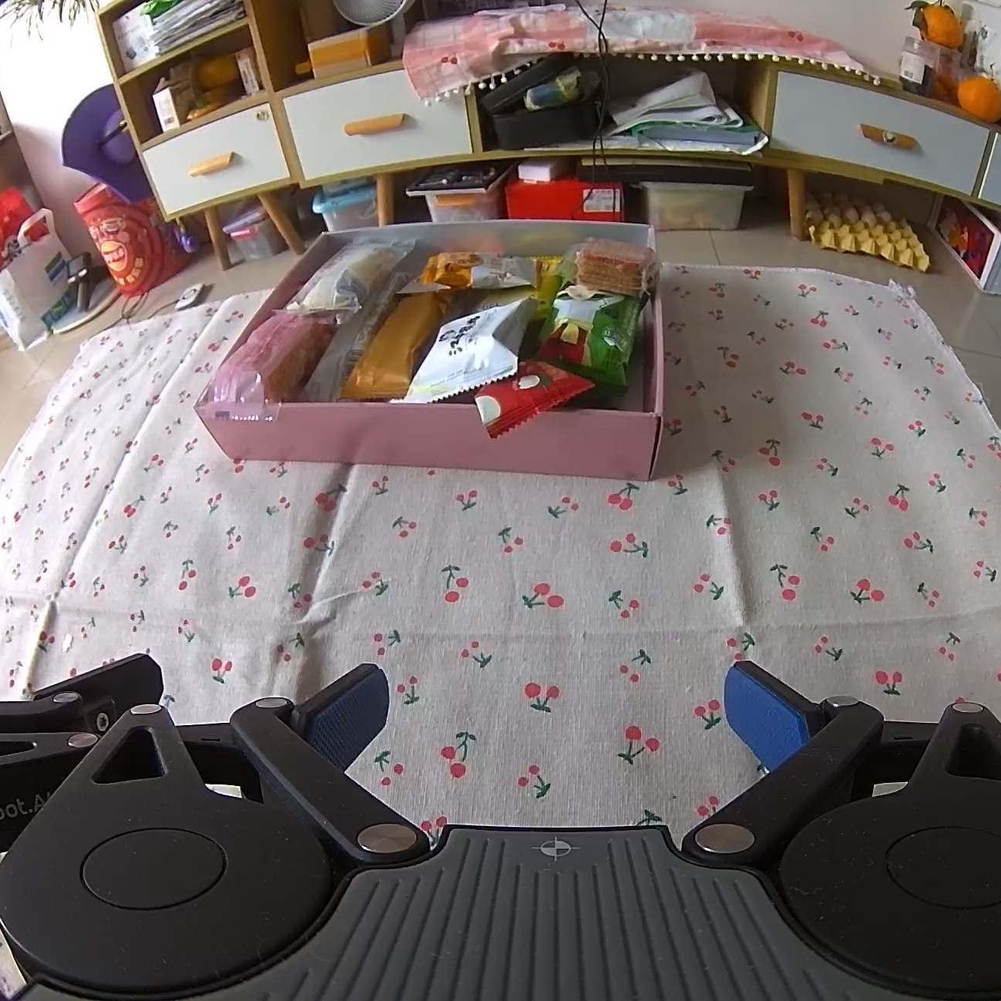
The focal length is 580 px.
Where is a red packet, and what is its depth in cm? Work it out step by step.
Position in the image: (532, 392)
Endpoints: (480, 415), (568, 371)
Size in pixels = √((568 − 480)² + (415 − 371)²) = 98 px
True size ≈ 4.5 cm
Depth = focal length × true size ÷ size in pixels = 580 × 4.5 ÷ 98 = 26.6 cm
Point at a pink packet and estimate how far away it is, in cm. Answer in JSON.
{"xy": [279, 362], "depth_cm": 27.4}
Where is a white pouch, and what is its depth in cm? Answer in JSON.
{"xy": [472, 347], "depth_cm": 26.7}
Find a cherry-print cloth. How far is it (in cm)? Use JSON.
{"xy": [556, 555], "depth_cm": 26.1}
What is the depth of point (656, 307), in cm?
30.1
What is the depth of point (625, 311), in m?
0.30
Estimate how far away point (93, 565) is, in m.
0.27
